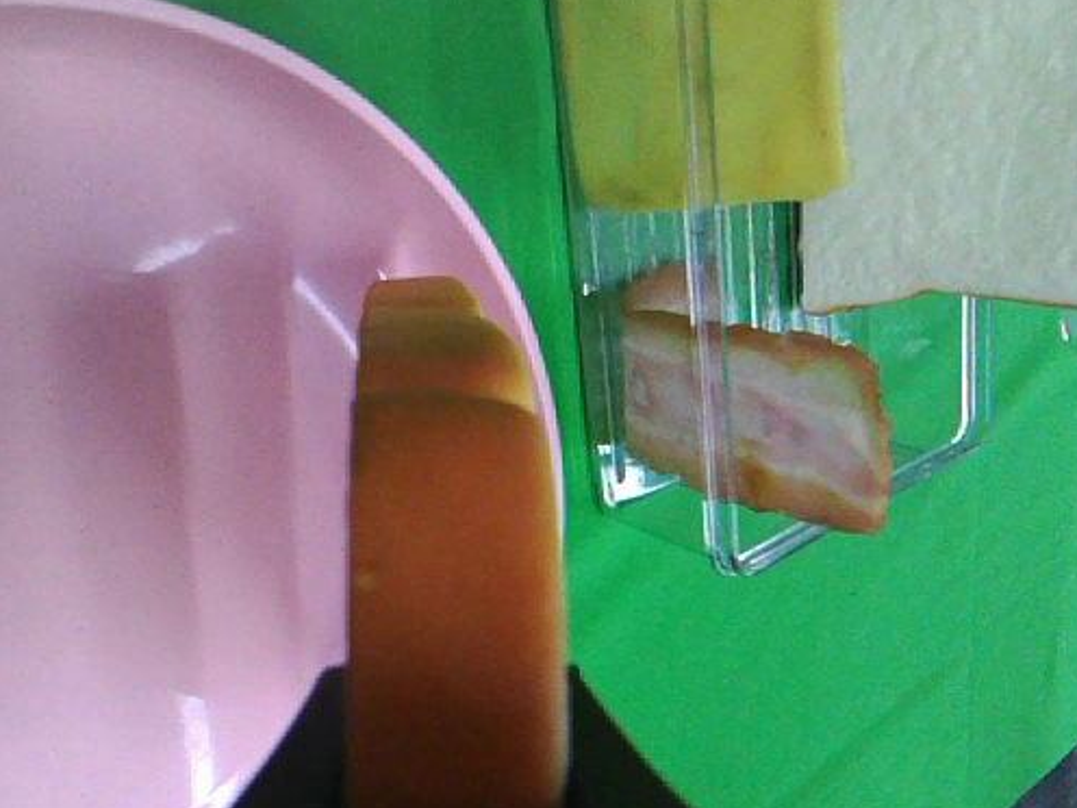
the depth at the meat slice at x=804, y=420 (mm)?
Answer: 236 millimetres
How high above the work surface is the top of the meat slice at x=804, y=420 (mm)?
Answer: 90 millimetres
